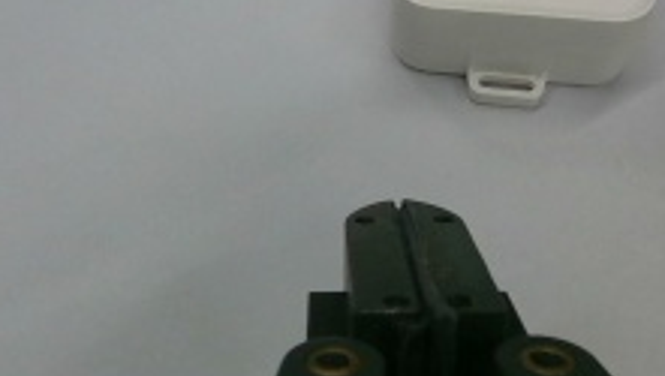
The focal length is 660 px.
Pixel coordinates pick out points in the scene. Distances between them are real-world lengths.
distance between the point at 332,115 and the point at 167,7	7.4cm
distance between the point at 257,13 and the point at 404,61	5.5cm
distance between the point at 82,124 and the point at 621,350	16.7cm
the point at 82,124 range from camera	20.4cm
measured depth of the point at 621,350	15.8cm
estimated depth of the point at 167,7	22.7cm
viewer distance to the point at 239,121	20.1cm
